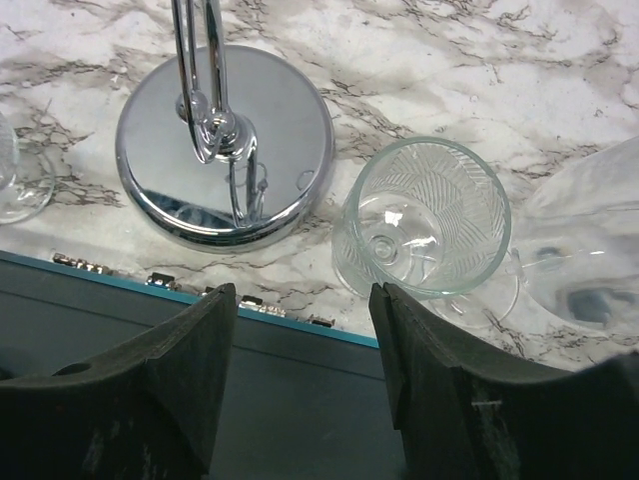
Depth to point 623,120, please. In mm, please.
311
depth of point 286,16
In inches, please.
12.0
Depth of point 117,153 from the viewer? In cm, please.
25.3
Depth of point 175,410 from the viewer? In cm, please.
8.6
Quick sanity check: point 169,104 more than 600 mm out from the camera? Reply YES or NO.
NO.
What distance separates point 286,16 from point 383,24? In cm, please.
7.8
